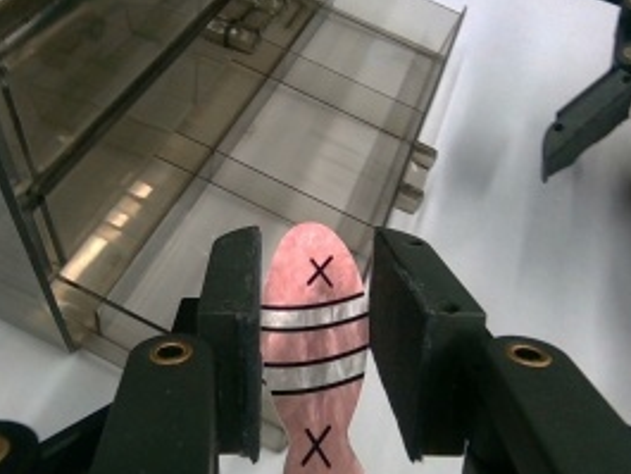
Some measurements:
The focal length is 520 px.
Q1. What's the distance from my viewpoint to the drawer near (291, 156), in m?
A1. approximately 0.217 metres

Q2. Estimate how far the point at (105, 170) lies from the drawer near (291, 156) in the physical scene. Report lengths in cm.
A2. approximately 10.3 centimetres

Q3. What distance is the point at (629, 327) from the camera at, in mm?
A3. approximately 210 millimetres

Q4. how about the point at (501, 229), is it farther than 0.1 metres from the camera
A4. yes

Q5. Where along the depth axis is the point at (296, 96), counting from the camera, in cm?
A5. approximately 23.8 centimetres

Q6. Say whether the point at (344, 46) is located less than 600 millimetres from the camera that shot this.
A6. yes

